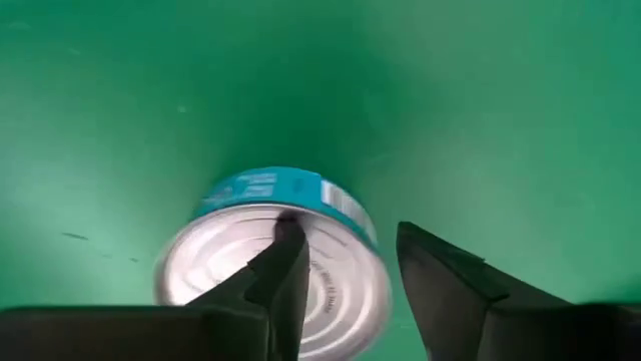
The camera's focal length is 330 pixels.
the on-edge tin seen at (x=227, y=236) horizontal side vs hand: Left
